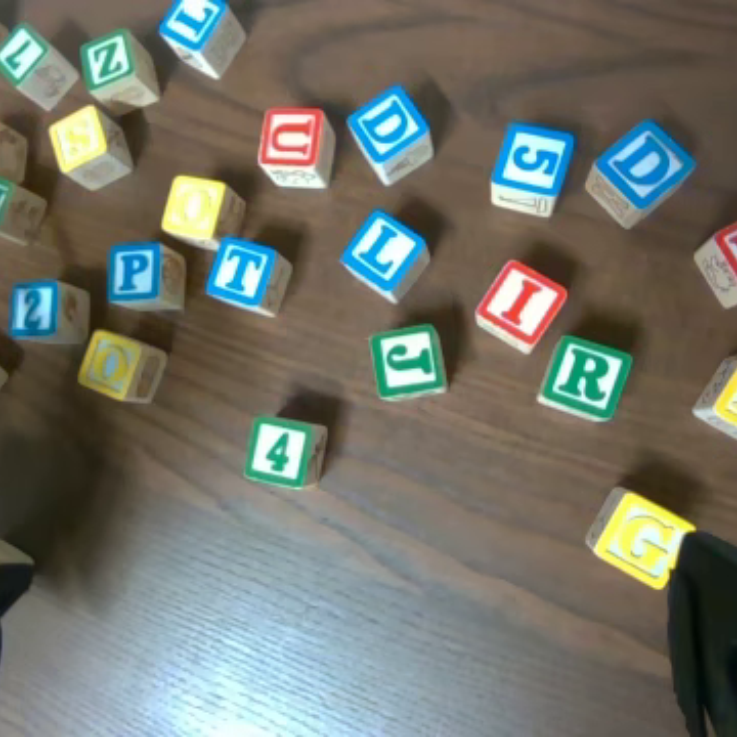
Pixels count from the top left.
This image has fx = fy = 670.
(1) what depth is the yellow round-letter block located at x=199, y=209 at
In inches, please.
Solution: I'd say 13.3in.
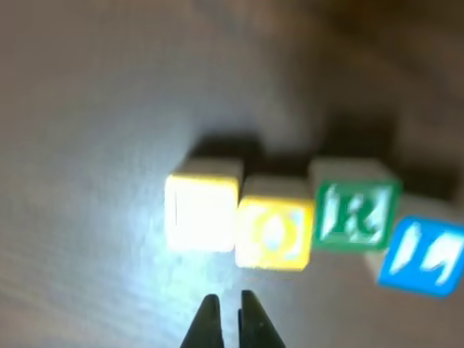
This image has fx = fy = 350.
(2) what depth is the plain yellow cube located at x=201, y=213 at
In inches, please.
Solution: I'd say 5.7in.
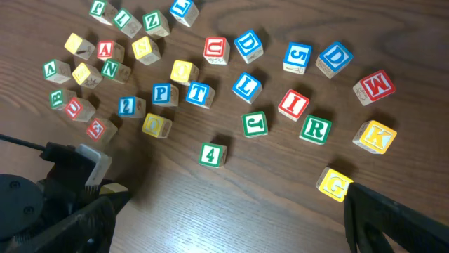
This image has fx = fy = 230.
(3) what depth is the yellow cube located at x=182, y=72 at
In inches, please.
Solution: I'd say 13.4in.
